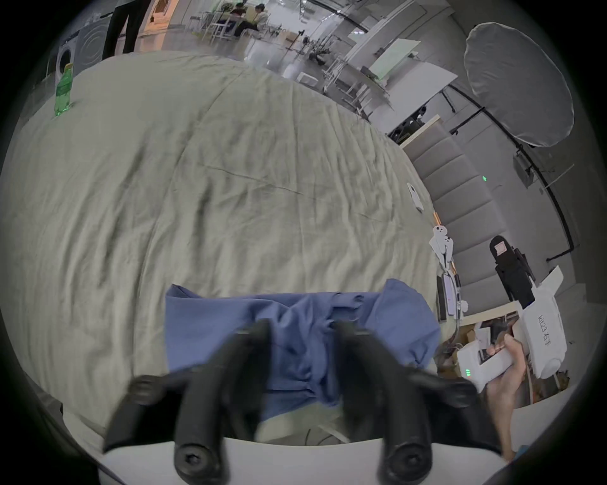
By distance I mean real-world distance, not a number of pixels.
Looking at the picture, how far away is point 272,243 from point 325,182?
0.198 metres

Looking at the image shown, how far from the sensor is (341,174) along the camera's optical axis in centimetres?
41.8

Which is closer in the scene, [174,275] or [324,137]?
[174,275]

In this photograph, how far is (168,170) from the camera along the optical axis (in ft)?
0.655

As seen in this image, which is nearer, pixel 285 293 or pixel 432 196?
pixel 285 293

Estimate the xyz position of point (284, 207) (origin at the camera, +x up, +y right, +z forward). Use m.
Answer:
(0.057, -0.032, 0.282)

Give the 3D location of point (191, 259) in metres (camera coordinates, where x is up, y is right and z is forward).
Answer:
(-0.018, -0.131, 0.182)

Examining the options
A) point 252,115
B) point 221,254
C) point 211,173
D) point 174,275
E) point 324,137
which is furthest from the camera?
point 324,137

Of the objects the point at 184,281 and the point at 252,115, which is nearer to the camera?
the point at 184,281

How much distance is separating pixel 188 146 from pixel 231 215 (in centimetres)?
15.3

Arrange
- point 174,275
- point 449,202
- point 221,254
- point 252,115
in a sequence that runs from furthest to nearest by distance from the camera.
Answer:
point 449,202, point 252,115, point 221,254, point 174,275

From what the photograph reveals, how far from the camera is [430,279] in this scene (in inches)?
18.62

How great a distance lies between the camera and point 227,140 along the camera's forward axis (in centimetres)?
27.6

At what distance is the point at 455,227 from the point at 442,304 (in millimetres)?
484

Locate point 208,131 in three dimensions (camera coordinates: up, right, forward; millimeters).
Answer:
(207, -177, 261)

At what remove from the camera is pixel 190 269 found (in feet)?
0.581

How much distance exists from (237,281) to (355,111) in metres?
3.832

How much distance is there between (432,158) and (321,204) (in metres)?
0.987

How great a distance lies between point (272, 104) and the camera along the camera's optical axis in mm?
411

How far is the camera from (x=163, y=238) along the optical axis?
0.561 feet

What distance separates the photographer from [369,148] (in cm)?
62.6

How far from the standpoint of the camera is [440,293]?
19.01 inches

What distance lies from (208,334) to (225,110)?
429 mm
